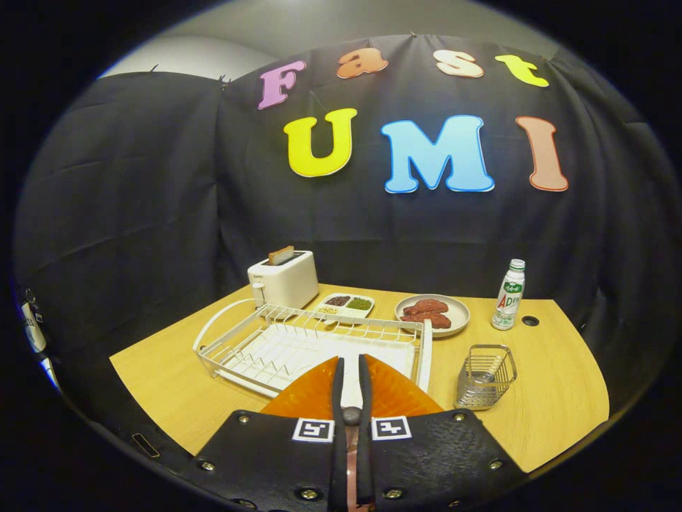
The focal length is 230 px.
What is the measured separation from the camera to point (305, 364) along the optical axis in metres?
0.42

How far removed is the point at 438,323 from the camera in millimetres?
515

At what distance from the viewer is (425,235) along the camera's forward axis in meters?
0.71

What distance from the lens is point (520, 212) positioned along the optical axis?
1.791 ft

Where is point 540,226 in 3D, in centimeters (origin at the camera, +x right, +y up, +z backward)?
(62.1, 11.6, -52.7)

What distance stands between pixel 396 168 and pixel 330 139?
11.26 inches

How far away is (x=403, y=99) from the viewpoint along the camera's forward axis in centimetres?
61.7

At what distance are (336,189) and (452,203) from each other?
1.316ft

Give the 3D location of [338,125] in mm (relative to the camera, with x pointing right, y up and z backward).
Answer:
(-16, 557, -740)

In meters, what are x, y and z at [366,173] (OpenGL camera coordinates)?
(0.083, 0.325, -0.747)

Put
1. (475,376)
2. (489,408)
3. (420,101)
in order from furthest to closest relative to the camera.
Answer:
(420,101)
(475,376)
(489,408)

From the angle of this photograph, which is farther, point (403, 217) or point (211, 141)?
point (211, 141)

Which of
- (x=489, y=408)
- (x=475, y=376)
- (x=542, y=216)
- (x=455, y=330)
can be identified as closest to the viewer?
(x=489, y=408)

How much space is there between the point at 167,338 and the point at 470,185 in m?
1.07

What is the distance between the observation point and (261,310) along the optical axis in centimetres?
54.9

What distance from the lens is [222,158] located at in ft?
2.94

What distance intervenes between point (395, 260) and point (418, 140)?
0.47 meters

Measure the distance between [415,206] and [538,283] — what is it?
1.729 feet

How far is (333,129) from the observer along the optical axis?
0.75 m

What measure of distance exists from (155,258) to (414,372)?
1015 millimetres

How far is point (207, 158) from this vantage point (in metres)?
0.88

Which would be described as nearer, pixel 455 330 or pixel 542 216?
pixel 455 330

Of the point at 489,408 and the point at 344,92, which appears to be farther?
the point at 344,92
